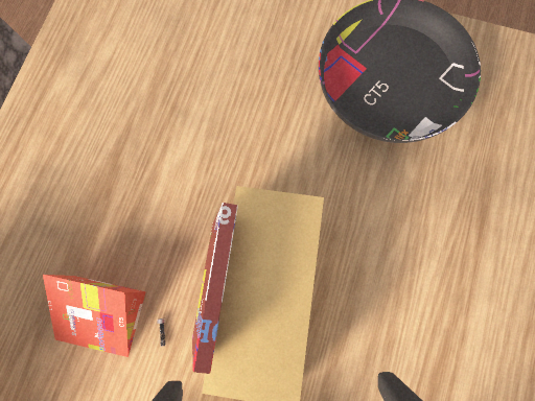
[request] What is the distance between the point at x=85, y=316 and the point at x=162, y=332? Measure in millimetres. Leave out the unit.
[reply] 54
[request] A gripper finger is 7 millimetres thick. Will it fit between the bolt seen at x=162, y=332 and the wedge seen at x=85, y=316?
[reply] yep
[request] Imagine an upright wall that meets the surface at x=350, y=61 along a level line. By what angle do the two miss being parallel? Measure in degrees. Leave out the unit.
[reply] 90
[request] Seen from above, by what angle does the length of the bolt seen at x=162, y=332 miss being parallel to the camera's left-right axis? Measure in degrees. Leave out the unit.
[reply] 83
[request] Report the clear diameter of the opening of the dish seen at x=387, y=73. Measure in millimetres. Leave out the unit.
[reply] 120
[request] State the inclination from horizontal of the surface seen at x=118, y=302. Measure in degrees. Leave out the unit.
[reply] 41
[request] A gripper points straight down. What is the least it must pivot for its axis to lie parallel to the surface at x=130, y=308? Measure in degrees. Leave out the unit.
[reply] 1
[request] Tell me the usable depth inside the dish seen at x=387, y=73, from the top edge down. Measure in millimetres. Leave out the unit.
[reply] 19
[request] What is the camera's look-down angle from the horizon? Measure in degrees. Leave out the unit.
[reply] 77
